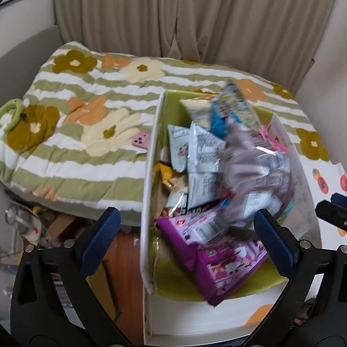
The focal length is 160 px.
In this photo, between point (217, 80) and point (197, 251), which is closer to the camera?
point (197, 251)

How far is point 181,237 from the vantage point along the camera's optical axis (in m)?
0.182

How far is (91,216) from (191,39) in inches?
51.19

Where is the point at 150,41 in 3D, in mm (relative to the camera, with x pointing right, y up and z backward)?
(-212, 1039, -983)

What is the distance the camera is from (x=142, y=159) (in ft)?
2.016

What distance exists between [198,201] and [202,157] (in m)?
0.064

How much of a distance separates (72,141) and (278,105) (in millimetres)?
1321

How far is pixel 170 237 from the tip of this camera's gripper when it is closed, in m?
0.078

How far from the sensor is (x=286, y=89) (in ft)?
3.748

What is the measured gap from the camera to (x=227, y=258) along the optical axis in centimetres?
16.5

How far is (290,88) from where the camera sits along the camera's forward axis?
1.203m

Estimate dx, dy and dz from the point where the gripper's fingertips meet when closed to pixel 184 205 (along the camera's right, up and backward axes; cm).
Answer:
(0.5, -2.1, -11.7)

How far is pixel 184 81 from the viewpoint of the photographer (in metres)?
0.969

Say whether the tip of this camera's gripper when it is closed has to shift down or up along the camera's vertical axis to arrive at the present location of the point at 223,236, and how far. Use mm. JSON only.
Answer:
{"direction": "down", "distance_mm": 48}

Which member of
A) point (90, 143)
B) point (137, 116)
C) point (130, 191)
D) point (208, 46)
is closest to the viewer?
point (130, 191)

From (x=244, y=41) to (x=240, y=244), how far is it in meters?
1.479

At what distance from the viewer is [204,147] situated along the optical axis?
23.5cm

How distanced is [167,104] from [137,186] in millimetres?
321

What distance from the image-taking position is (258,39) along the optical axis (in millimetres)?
890

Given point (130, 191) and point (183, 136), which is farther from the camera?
point (130, 191)

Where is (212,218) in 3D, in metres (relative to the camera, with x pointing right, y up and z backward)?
(0.047, -0.055, -0.190)

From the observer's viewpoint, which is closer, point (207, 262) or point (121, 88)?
point (207, 262)

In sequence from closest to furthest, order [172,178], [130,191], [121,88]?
[172,178]
[130,191]
[121,88]

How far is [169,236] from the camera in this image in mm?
191

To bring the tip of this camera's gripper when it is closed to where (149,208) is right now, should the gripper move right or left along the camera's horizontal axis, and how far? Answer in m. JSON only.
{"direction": "left", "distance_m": 0.042}

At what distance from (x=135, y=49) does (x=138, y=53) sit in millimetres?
43

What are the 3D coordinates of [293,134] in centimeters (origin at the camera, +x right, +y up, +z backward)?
(74.3, 23.5, -80.8)
